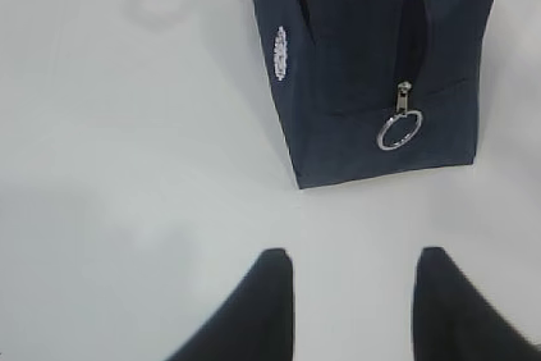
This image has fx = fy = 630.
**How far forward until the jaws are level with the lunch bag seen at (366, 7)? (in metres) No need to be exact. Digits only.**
0.20

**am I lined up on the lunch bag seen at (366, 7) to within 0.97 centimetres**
Nope.

